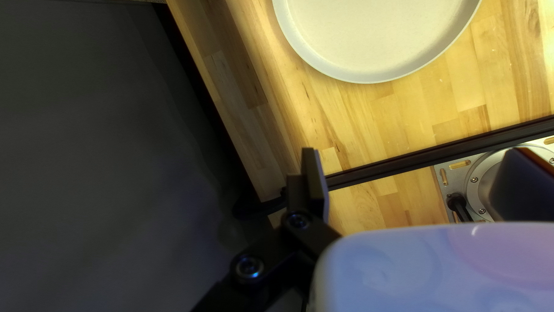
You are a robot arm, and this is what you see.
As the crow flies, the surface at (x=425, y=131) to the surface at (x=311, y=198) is 40 cm.
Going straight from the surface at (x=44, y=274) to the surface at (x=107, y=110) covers 22 cm.
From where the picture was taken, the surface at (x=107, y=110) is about 44 cm away.
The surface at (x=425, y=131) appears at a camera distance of 45 cm.
